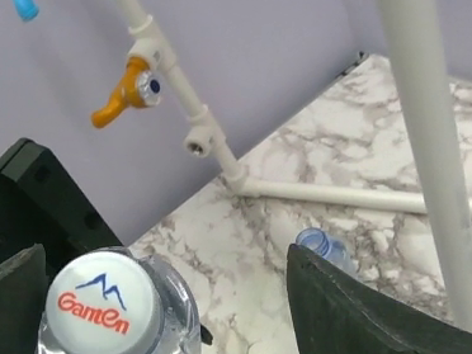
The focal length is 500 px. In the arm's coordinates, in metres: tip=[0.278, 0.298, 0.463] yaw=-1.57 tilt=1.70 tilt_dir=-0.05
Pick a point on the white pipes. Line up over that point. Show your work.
White pipes: at (409, 75)
Where the gripper would land: below the picture
Gap right in the picture ≈ 0.104 m
Gap up in the picture ≈ 0.124 m
Picture right, in the arm's axes = (cos(yaw), sin(yaw)) = (cos(-1.57), sin(-1.57)) = (0.001, -1.000)
Picture up, in the arm's axes = (-sin(yaw), cos(yaw)) = (1.000, 0.001)
Move = gap right * picture right + gap up * picture up = 0.104 * (0.001, -1.000) + 0.124 * (1.000, 0.001) = (0.124, -0.104) m
Target = tip + move = (0.278, 0.298) + (0.124, -0.104) = (0.402, 0.194) m
Distance to move = sqrt(0.124^2 + (-0.104)^2) = 0.162 m
Lined up to begin with (within 0.02 m)? 0.162 >= 0.02, so no
